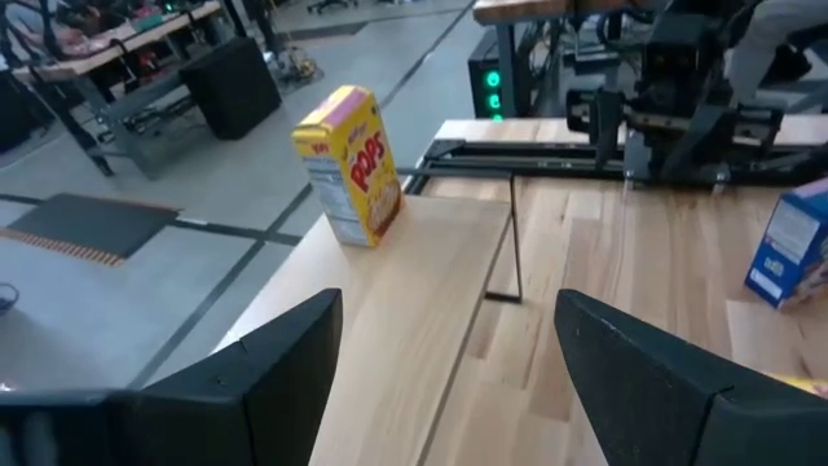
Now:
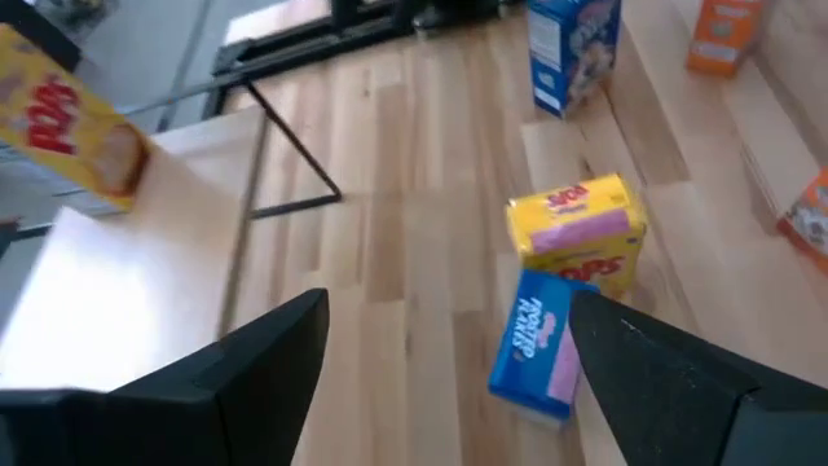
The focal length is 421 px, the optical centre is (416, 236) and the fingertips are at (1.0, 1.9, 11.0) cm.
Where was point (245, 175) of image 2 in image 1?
[488, 256]
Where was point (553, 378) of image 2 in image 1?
out of view
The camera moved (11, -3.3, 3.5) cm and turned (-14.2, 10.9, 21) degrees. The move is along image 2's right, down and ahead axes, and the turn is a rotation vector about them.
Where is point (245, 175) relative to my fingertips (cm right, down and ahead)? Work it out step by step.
Match in image 1: (488, 256)
Lens distortion: small
Corrected for the turn = (488, 256) rotated by (14.2, -10.9, -21) degrees = (393, 140)
Disparity in x = 393 − 245 = 148 px
Pixels from centre = 393 − 416 = -23 px
Depth = (focal length × move right − pixels from centre × move ahead) ÷ disparity = (421 × 11 − (-23) × 3.5) ÷ 148 = (4631 − (-80.5)) ÷ 148 = 4711.5 ÷ 148 = 31.8 cm
Right of the camera = (x − centre x) × depth ÷ focal length = (245 − 416) × 31.8 ÷ 421 = -12.9 cm
Down from the camera = (y − centre y) × depth ÷ focal length = (175 − 236) × 31.8 ÷ 421 = -4.6 cm
Offset = (right, down, depth) − fingertips = (-12.9, -4.6, 31.8) − (1.0, 1.9, 11.0) = (-13.9, -6.5, 20.8) cm
Would closing now pinch that exact spot? no
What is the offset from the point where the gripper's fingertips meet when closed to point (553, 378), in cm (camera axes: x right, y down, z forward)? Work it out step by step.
Match in image 1: out of view, so can't triangulate
Estimated depth ≈ 20.8 cm
Right of the camera = (x − centre x) × depth ÷ focal length = (553 − 416) × 20.8 ÷ 421 = 6.8 cm
Down from the camera = (y − centre y) × depth ÷ focal length = (378 − 236) × 20.8 ÷ 421 = 7.0 cm
Offset = (right, down, depth) − fingertips = (6.8, 7.0, 20.8) − (1.0, 1.9, 11.0) = (5.8, 5.1, 9.8) cm
Would closing now pinch that exact spot? no
